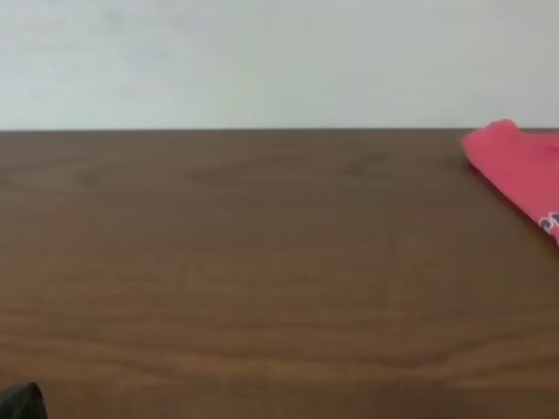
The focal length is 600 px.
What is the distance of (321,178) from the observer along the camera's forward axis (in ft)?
1.708

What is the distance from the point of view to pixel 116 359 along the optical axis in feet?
1.142

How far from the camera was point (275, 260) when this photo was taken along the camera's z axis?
1.375ft

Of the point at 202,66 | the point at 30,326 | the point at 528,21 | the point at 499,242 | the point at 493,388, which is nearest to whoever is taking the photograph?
the point at 493,388

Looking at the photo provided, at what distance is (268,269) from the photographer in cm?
41.1

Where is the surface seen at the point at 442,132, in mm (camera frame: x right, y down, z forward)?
(166, -78, 591)

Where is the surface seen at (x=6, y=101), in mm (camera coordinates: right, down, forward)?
(-277, -110, 633)

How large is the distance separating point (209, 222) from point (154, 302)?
9.7cm

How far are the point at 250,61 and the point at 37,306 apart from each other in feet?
0.999

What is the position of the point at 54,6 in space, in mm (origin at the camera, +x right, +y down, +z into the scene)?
(-209, -190, 576)

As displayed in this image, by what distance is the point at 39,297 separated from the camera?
40.3cm

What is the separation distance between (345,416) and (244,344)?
0.257 feet

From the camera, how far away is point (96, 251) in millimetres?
446

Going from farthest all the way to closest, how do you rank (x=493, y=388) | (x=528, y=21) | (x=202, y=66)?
(x=202, y=66), (x=528, y=21), (x=493, y=388)

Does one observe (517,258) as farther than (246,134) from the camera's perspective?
No

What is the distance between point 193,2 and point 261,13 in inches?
2.49

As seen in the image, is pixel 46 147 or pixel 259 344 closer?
pixel 259 344

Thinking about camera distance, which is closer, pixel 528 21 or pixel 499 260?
pixel 499 260

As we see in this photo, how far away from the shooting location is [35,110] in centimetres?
63.6

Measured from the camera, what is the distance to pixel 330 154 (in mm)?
559

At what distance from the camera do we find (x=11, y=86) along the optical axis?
0.624 m

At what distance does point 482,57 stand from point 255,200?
0.260 m

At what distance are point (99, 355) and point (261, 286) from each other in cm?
10.7
